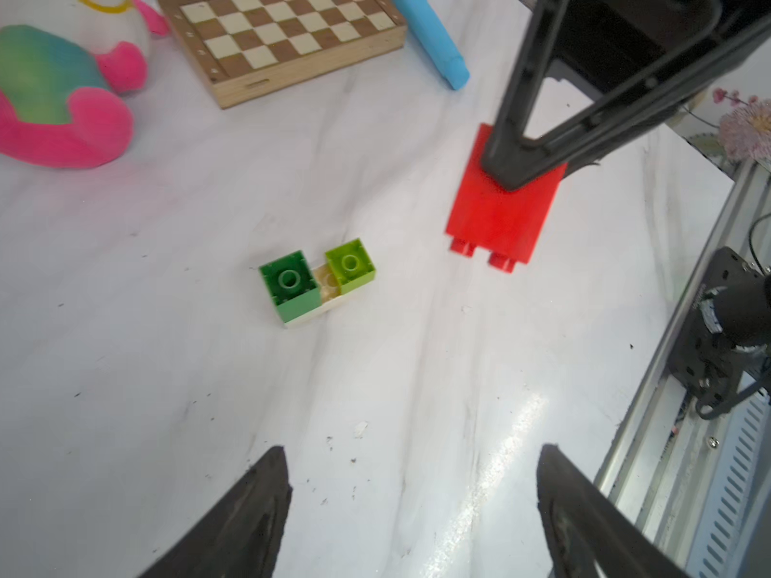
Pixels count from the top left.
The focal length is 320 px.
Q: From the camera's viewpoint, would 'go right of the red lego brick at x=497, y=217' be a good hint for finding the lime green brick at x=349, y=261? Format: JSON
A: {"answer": "no"}
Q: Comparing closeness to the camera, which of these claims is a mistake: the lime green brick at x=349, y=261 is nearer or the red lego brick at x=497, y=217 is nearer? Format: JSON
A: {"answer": "the lime green brick is nearer"}
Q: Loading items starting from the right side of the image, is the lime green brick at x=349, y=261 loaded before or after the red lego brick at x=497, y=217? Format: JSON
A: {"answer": "after"}
